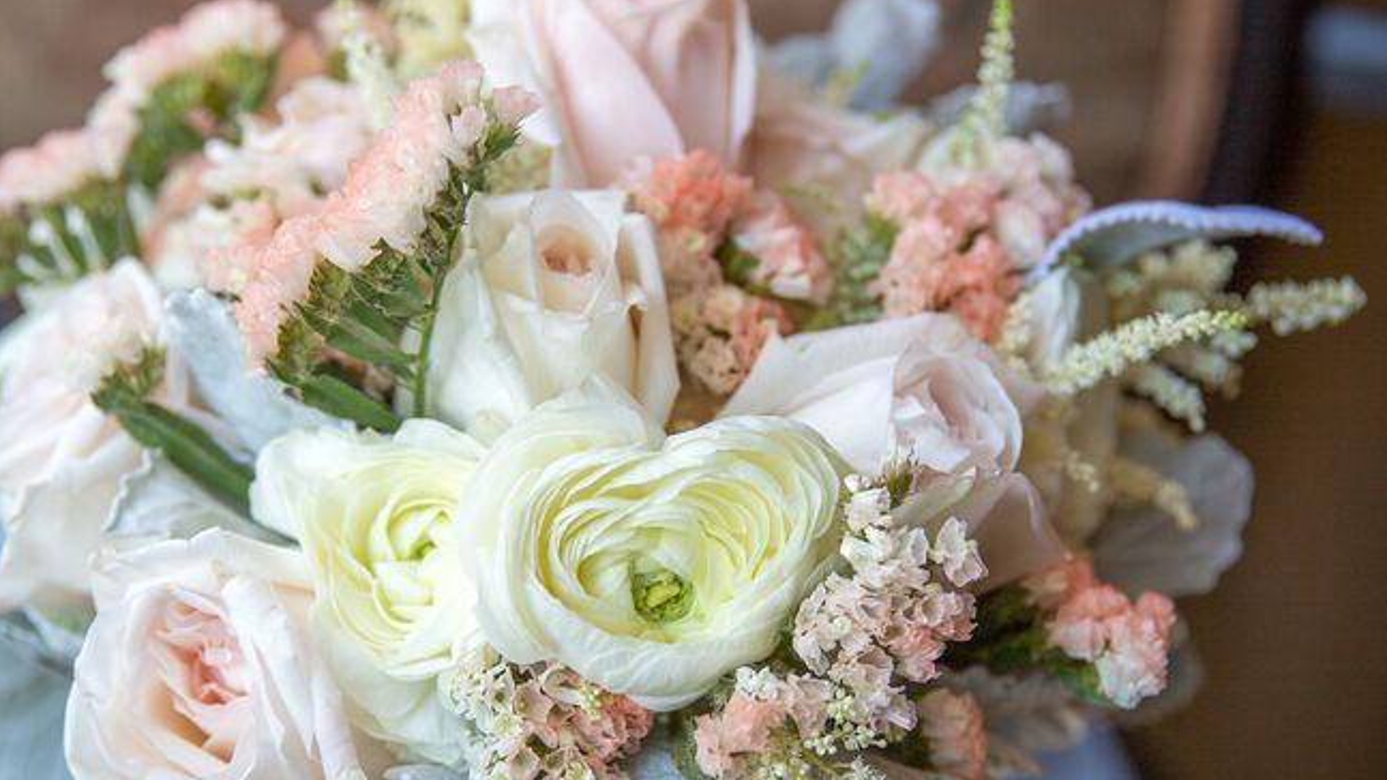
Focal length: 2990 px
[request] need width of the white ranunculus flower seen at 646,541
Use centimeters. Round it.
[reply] 6
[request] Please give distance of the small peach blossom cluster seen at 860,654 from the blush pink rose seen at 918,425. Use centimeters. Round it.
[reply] 4
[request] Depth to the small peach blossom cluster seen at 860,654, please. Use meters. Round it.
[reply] 0.50
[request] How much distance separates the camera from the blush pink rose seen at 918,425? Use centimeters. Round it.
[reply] 52
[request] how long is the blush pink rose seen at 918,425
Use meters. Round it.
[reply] 0.06
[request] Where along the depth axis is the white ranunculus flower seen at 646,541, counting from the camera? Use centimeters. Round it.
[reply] 51
